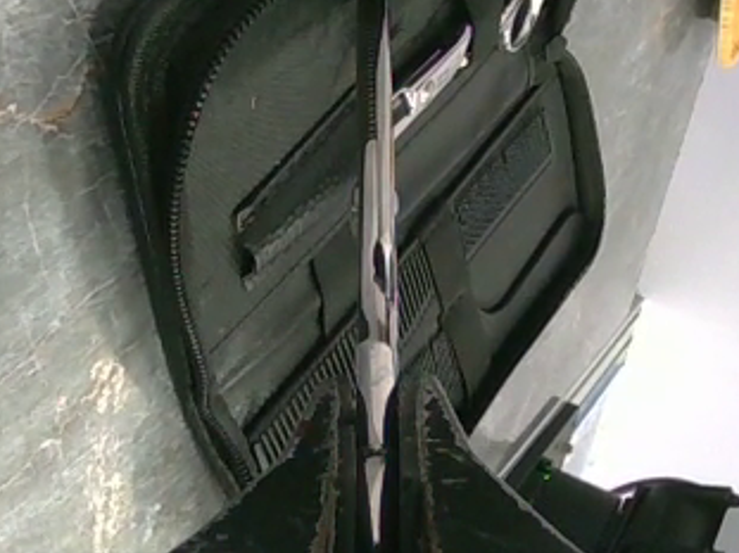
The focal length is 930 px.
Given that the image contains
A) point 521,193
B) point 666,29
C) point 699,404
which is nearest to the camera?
point 521,193

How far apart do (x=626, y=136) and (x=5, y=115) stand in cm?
47.1

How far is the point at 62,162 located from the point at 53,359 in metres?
0.040

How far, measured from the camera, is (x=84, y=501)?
20.6cm

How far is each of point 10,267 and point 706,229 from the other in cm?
74.4

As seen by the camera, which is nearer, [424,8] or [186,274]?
[186,274]

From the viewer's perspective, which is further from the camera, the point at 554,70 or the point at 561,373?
the point at 561,373

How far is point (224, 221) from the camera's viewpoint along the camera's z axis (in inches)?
8.08

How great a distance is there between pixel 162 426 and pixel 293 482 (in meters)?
0.133

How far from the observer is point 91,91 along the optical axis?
0.165 m

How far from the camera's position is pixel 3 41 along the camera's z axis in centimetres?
14.5

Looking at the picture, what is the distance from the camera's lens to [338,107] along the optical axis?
23.1 cm

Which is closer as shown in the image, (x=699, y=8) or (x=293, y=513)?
(x=293, y=513)

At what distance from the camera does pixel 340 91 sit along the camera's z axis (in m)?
0.228

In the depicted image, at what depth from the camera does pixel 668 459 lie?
912 millimetres

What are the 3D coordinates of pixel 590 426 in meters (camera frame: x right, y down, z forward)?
(0.200, 0.136, 0.839)

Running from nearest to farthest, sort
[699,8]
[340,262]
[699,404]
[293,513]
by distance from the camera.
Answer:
[293,513] → [340,262] → [699,8] → [699,404]

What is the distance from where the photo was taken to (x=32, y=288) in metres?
0.169

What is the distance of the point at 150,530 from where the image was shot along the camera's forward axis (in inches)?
9.27

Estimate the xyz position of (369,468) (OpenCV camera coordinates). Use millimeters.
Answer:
(0, 21, 103)

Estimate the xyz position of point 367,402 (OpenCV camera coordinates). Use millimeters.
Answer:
(0, 17, 129)

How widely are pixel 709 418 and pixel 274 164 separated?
2.510 ft

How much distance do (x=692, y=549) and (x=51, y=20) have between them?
0.507m
